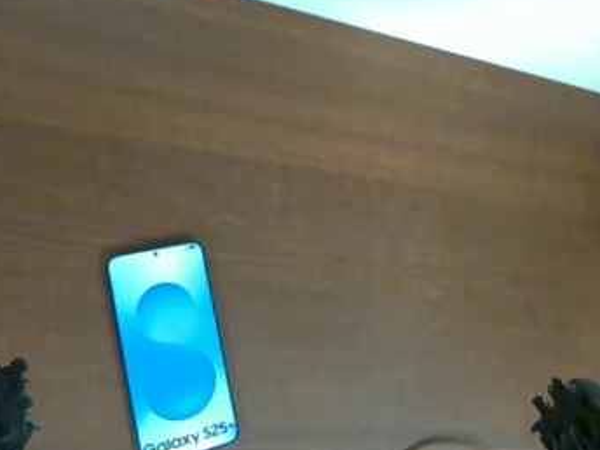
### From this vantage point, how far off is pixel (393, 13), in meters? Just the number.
0.523

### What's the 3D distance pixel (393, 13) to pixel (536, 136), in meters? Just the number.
0.223

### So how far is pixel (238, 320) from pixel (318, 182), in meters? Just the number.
0.141

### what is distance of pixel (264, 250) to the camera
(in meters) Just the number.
0.480

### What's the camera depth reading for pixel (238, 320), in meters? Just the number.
0.463

